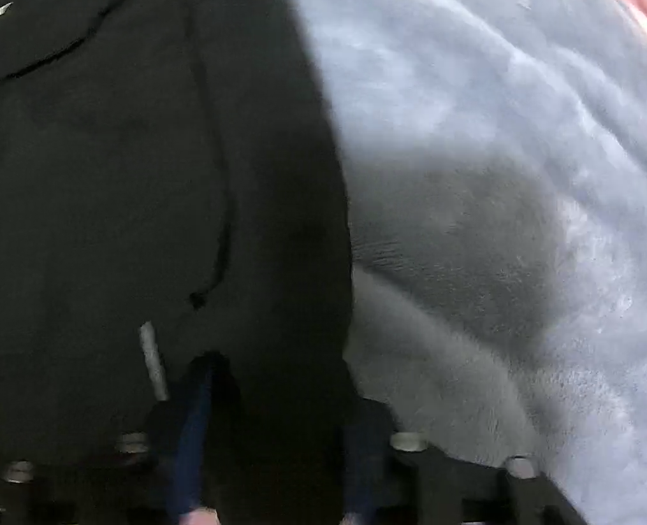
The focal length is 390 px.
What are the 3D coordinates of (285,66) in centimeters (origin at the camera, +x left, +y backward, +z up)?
(1.2, -13.1, 7.2)

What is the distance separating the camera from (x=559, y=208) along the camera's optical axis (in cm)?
13.0

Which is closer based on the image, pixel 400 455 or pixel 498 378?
pixel 400 455

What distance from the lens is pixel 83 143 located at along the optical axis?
0.411ft

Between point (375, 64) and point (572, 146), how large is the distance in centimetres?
8.5

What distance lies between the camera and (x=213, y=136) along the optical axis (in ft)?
0.411

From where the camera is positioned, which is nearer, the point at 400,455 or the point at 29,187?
the point at 400,455

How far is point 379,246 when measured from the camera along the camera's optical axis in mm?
131

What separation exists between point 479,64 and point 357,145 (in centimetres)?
6.4

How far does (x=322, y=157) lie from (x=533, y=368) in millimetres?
105

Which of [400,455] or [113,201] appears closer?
[400,455]

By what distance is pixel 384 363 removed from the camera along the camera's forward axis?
0.125 m

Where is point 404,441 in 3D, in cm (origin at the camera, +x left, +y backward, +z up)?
(-1.8, -7.6, -3.8)

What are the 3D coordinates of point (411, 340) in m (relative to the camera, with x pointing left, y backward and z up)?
(-0.030, -0.127, -0.026)

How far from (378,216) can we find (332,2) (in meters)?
0.093

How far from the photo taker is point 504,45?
5.25 inches

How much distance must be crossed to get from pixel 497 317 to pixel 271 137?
9.8 cm

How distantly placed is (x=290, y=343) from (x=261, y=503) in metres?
0.050

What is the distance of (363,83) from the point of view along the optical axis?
136 millimetres

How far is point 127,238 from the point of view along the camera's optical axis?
0.121 metres

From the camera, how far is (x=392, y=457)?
0.072 m
